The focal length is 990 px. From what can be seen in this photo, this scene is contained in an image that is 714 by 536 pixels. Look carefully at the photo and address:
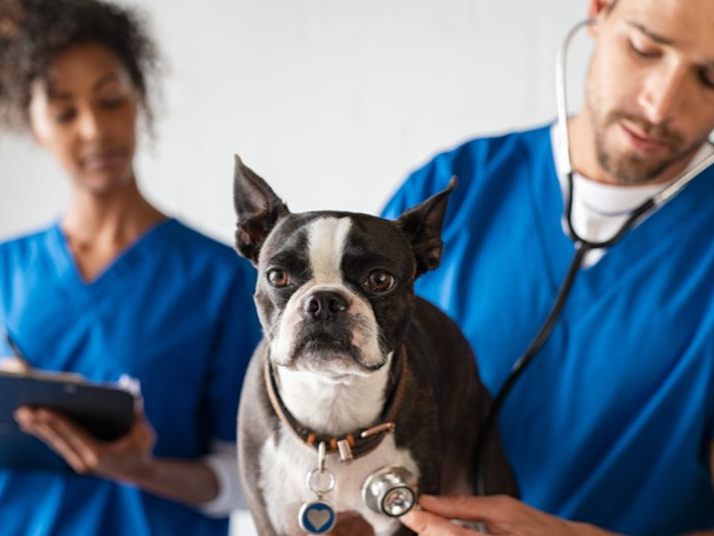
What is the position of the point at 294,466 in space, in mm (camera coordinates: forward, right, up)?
(776, -49, -156)

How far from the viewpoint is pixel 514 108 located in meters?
1.85

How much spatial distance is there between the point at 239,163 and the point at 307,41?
1.38 m

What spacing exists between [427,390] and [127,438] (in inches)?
26.8

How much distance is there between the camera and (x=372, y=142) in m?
1.98

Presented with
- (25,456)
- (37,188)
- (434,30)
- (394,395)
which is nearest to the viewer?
(394,395)

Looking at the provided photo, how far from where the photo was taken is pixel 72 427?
136cm

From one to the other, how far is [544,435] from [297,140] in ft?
3.39

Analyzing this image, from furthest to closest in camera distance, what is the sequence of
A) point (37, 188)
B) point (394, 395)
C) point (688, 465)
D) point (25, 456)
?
point (37, 188) > point (25, 456) > point (688, 465) > point (394, 395)

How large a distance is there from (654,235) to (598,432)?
25cm

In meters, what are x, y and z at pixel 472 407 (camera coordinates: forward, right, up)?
(0.95, 0.11, -0.13)

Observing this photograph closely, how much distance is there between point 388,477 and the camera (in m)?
0.77

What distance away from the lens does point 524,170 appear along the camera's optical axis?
4.14 ft

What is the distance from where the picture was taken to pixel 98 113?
5.12 feet

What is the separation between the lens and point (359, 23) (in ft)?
6.53

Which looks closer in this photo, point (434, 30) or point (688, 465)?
point (688, 465)

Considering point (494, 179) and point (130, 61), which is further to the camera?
point (130, 61)

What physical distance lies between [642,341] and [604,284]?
0.26 ft

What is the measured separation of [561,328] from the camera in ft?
3.87

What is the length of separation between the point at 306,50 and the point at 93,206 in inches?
24.9

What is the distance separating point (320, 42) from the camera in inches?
79.8

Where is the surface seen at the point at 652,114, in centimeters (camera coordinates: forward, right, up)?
(110, 33, 17)

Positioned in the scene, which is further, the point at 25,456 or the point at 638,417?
the point at 25,456
